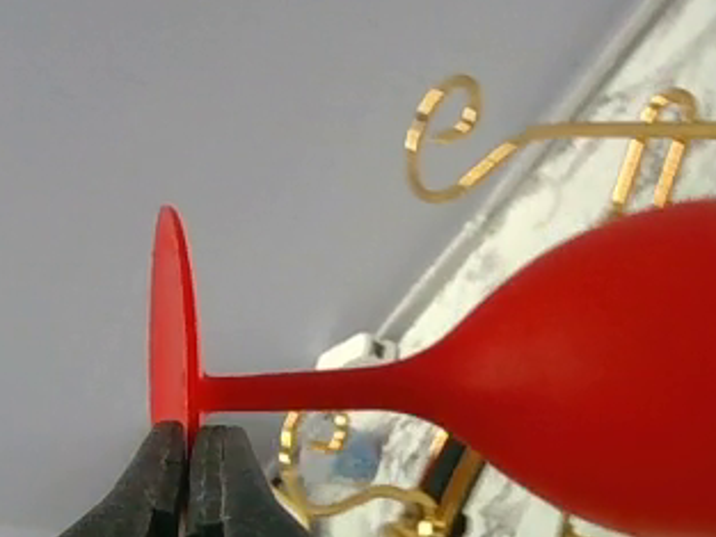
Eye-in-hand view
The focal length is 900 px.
**closer one? point [257, 334] / point [207, 167]**
point [207, 167]

**Give an estimate of the distance between point [362, 37] and point [440, 323].**
26.2 centimeters

**Camera-to-point [403, 261] range?**
85.3 centimeters

